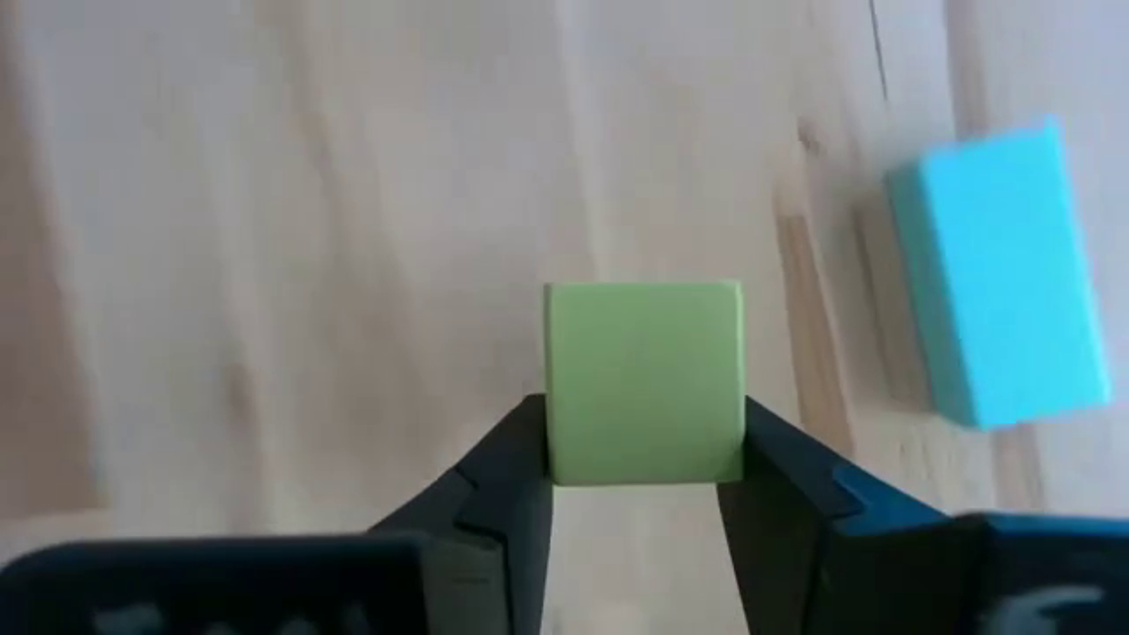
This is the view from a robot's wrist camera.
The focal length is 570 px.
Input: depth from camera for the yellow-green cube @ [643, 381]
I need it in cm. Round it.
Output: 9 cm
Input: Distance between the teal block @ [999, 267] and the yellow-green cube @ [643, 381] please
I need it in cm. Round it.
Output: 9 cm
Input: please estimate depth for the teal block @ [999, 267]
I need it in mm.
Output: 124 mm
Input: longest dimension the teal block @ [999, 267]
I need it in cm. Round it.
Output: 6 cm
